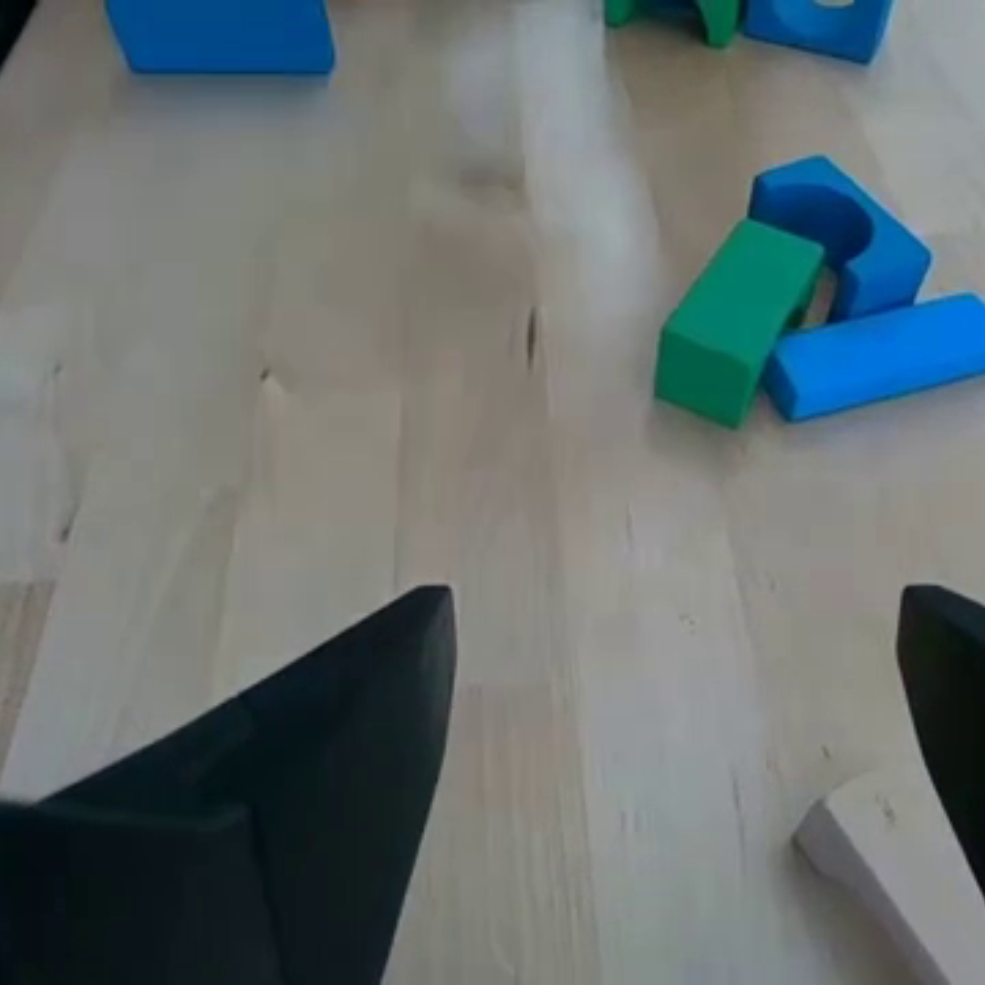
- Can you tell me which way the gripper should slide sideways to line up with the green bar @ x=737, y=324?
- Right
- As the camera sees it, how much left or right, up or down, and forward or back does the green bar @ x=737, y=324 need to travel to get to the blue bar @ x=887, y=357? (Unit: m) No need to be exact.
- 0.05 m right / 0.01 m down / 0.01 m forward
